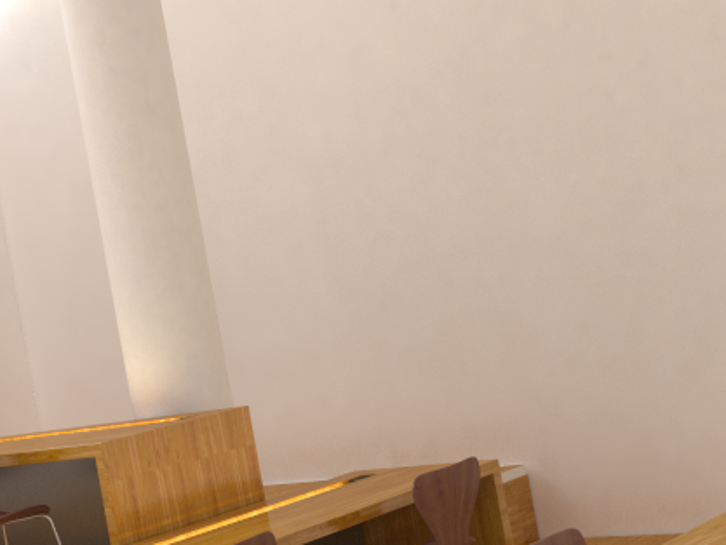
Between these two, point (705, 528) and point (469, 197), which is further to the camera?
point (469, 197)

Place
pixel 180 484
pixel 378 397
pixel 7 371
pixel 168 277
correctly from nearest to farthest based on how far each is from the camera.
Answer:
pixel 180 484 → pixel 168 277 → pixel 378 397 → pixel 7 371

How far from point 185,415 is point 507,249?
195 cm

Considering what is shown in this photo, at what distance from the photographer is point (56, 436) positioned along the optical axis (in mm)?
6490

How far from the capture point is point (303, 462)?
847 cm

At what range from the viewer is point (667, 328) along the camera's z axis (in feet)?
22.8

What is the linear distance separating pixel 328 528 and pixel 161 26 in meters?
2.53

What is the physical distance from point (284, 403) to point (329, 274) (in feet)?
2.67

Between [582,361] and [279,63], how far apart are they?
2.37 m

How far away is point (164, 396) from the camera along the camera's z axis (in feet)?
21.6

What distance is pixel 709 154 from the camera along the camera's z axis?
671 cm

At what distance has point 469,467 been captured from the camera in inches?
217

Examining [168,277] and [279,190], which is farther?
[279,190]

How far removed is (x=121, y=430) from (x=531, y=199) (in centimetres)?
236

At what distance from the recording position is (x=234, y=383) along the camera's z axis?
28.7 ft

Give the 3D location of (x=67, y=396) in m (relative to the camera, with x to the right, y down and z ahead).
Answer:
(-1.83, 0.77, 9.70)

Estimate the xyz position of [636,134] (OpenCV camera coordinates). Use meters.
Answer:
(1.24, -0.62, 6.93)

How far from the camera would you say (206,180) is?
8714mm

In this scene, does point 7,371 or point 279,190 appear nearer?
point 279,190

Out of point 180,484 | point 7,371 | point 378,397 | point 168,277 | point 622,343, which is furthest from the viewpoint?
point 7,371

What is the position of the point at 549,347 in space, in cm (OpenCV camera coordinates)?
(89, 36, 736)

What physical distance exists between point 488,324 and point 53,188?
330 cm

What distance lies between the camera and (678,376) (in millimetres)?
6929
